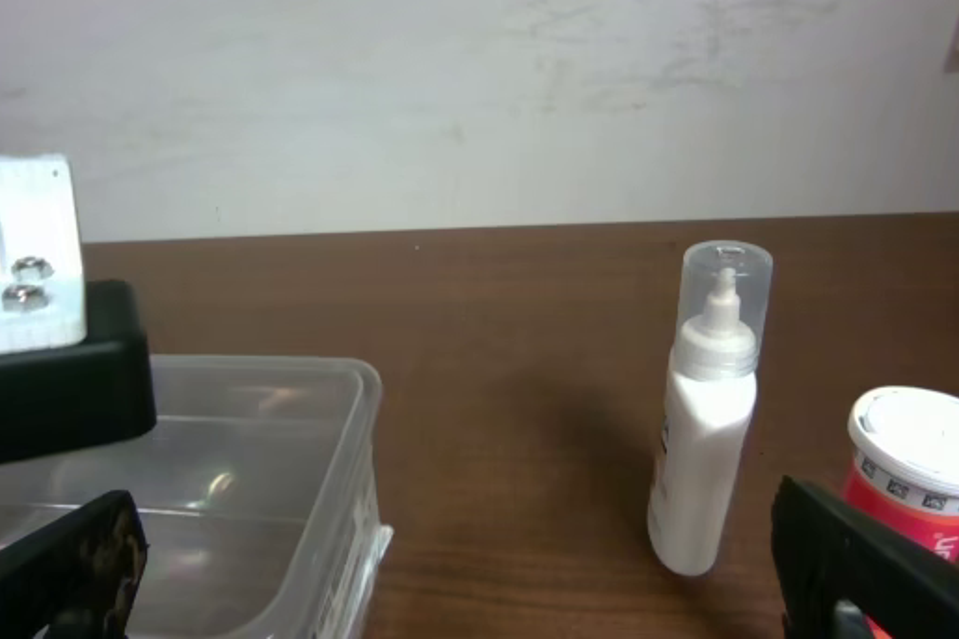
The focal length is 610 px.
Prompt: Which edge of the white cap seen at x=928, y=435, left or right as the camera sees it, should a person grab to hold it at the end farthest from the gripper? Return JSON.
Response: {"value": "right"}

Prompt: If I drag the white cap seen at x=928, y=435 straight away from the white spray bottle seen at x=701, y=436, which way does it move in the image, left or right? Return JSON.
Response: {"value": "right"}

